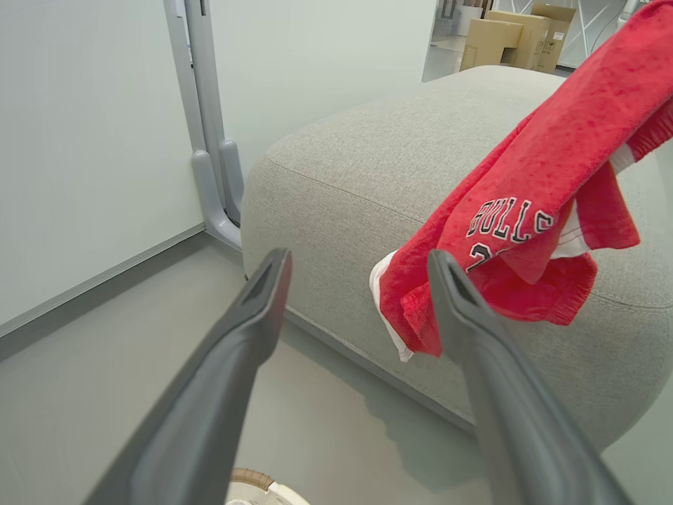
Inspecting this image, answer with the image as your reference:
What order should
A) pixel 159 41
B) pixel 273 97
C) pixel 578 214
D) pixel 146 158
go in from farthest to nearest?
pixel 273 97, pixel 146 158, pixel 159 41, pixel 578 214

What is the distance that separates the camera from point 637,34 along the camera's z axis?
13.9cm

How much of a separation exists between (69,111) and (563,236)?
619mm

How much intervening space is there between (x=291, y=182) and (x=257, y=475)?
32.1 cm

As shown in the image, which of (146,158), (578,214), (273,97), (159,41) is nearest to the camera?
(578,214)

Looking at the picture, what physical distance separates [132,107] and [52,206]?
19.4 centimetres

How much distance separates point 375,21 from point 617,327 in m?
0.980

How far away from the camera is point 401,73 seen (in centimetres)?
116.8

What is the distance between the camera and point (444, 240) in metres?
0.234

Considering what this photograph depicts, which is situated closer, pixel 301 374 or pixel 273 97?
pixel 301 374

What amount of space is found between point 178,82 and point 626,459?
3.088 ft

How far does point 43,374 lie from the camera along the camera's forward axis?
541 mm

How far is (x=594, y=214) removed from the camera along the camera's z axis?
18.9cm

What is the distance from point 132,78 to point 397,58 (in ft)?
2.882

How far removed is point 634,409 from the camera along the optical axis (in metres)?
0.311

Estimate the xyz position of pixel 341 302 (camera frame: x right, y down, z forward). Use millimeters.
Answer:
(8, 65, 445)

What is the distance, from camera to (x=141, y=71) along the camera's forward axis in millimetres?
529

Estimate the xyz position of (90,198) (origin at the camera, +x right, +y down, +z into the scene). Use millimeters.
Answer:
(-396, -87, 550)

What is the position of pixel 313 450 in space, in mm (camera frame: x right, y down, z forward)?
(-32, 278, 483)

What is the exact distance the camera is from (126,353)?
583mm

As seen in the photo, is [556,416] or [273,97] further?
[273,97]

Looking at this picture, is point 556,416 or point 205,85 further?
point 205,85

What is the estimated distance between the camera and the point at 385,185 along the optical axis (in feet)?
1.295
